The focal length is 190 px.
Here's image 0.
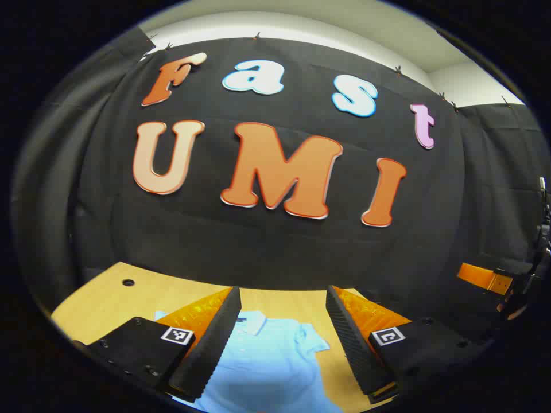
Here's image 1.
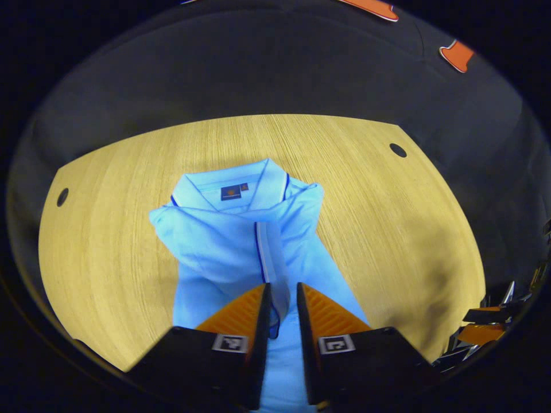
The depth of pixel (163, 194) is 26.3 cm.
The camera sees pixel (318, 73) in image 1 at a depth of 26.2 cm.
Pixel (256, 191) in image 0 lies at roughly 61.7 cm from the camera.
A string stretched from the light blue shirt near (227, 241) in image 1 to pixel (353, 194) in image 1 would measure 21.8 cm.
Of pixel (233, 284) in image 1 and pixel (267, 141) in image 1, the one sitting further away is pixel (267, 141) in image 1.
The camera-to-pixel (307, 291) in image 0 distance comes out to 72.5 cm.
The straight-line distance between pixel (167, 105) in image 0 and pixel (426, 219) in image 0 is 125.4 cm.
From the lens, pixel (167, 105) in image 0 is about 56.0 cm away.
